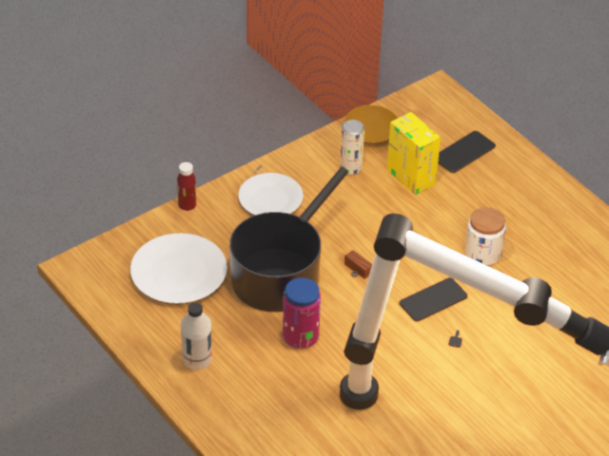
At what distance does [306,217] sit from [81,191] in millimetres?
1694

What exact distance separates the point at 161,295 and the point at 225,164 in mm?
1719

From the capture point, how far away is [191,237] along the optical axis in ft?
12.849

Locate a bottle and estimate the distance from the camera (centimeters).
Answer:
[196, 338], 359.1 centimeters

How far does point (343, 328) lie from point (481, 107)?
81.4 centimetres

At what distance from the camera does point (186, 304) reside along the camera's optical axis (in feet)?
12.444

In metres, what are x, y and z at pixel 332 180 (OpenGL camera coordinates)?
(0.063, 0.108, -3.883)

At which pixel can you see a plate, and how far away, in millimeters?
(178, 268), 3864 millimeters

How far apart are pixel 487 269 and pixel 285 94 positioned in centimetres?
255.6

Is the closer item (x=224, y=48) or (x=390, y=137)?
(x=390, y=137)

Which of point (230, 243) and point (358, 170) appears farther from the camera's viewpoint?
point (358, 170)

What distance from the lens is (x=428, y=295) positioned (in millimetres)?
3816

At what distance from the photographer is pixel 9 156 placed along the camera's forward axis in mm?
5479

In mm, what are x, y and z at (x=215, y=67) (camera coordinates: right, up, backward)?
(-298, 537, -5808)

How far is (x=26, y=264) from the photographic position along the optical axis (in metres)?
5.147

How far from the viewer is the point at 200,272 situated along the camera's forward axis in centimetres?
385.7

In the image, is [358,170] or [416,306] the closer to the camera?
[416,306]

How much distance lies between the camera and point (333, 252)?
154.16 inches

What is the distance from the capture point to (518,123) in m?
5.645
